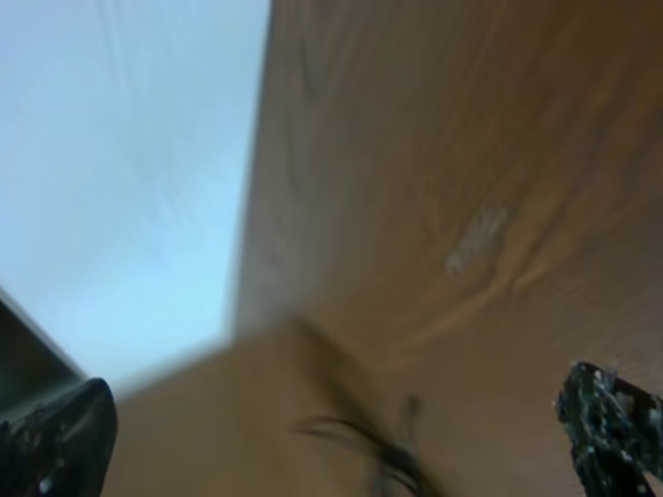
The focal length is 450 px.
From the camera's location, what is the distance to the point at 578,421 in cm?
9.0

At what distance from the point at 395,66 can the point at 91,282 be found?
2.057 ft

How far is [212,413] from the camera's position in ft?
4.062

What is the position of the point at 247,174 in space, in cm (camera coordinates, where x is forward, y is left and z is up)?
(65.2, 12.2, 10.8)

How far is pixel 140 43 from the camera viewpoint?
40.8cm

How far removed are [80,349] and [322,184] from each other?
2.472ft

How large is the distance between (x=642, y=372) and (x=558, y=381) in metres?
0.060

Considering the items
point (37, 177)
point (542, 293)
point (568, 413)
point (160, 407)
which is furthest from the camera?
point (160, 407)

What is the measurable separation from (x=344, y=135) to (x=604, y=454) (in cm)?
35.3

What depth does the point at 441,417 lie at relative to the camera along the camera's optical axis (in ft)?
1.452

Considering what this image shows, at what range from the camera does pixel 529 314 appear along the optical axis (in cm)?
29.8

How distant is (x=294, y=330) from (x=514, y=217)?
0.507m

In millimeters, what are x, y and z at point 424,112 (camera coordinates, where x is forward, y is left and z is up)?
(311, -65, 94)

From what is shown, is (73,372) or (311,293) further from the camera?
(73,372)

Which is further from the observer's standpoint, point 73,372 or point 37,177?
point 73,372

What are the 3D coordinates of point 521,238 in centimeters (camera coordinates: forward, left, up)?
(28.0, -11.8, 0.6)

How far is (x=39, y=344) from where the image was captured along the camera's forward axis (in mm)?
885

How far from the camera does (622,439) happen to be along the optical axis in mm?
77

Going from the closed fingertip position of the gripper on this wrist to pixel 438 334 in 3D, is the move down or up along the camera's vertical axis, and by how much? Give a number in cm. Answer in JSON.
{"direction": "down", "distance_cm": 4.1}

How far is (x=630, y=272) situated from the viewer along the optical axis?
23.0 cm

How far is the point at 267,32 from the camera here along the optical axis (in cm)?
45.3

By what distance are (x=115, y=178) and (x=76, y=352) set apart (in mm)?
563

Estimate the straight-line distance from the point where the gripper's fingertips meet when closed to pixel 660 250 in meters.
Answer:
0.201

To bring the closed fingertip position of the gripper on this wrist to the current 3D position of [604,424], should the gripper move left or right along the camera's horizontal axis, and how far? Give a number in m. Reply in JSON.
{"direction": "right", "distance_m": 0.051}

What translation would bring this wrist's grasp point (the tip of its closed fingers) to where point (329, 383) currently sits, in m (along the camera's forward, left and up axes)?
(0.585, 0.002, -0.170)

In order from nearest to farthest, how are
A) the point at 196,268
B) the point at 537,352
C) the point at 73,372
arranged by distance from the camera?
the point at 537,352
the point at 196,268
the point at 73,372

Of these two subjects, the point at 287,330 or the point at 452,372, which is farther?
the point at 287,330
